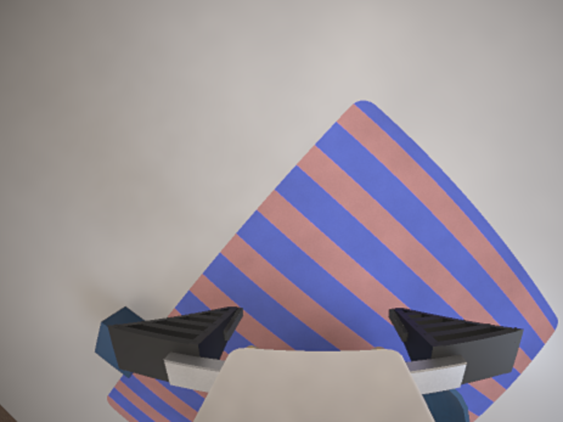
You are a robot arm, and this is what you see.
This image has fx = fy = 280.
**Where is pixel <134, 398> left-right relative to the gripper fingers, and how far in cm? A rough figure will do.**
16 to the left

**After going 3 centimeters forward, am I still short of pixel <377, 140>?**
yes

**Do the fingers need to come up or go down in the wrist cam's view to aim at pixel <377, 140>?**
up

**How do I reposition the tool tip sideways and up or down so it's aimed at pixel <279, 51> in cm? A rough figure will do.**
2 to the left, 15 up

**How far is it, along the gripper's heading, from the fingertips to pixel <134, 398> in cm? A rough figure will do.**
4

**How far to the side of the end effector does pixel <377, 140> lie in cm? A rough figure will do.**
4 to the right

